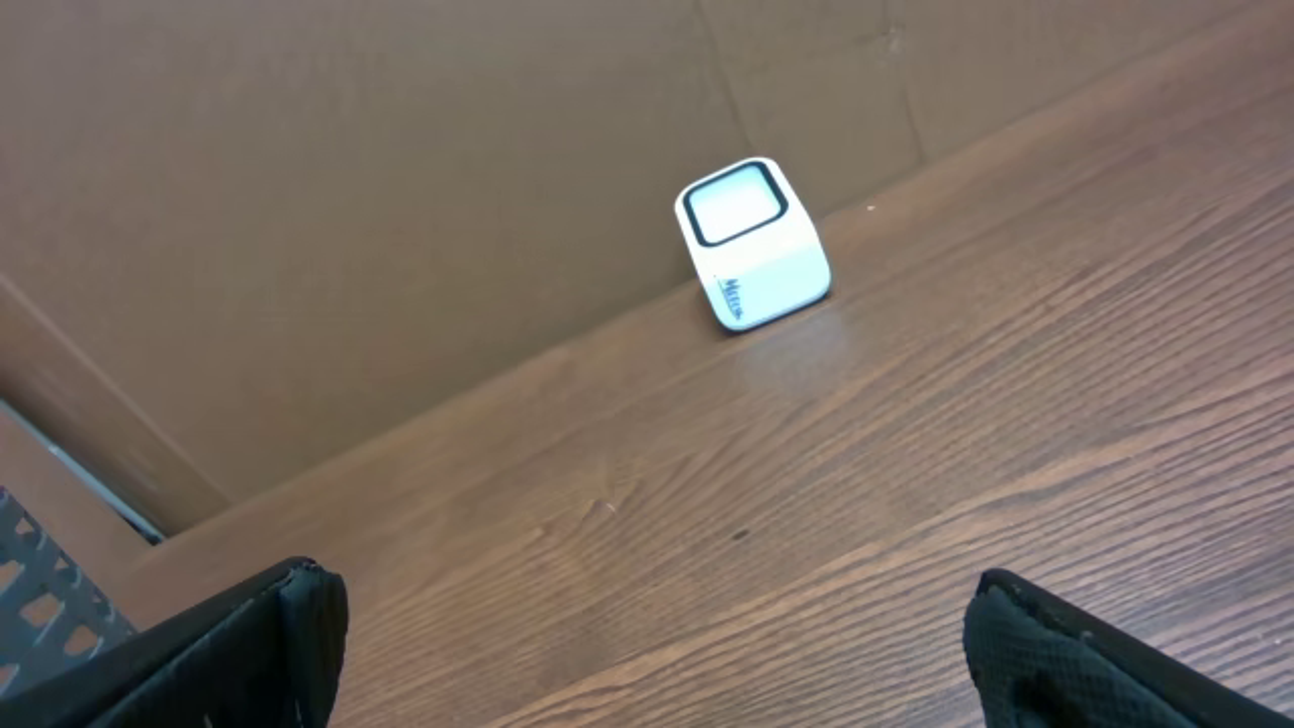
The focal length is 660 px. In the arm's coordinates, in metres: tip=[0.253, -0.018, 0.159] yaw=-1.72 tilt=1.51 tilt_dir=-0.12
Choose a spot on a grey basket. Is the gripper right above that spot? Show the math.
Grey basket: at (61, 619)
Spot straight below the gripper: below the picture
Offset right in the picture ≈ -0.281 m
Offset up in the picture ≈ 0.113 m
Picture right, in the arm's axes = (cos(yaw), sin(yaw)) = (cos(-1.72), sin(-1.72)) = (-0.149, -0.989)
Picture up, in the arm's axes = (-sin(yaw), cos(yaw)) = (0.989, -0.149)
Move = offset right · picture right + offset up · picture up = -0.281 · (-0.149, -0.989) + 0.113 · (0.989, -0.149) = (0.154, 0.261) m
Target = tip + move = (0.253, -0.018) + (0.154, 0.261) = (0.407, 0.243) m
Distance to move = √(0.154² + 0.261²) = 0.303 m
Lined up (within 0.02 m)? 0.303 ≥ 0.02, so no
